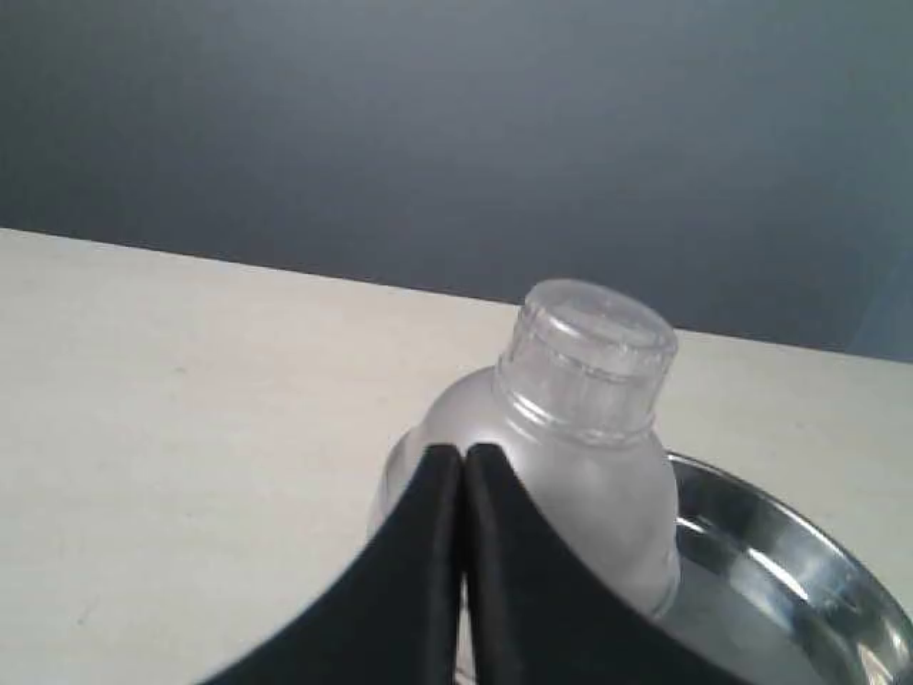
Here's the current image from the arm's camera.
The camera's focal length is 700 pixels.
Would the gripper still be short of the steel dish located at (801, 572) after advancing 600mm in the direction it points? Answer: Nope.
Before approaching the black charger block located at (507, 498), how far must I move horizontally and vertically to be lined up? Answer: There isn't a black charger block in this view.
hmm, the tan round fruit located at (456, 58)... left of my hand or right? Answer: I can't see the tan round fruit here.
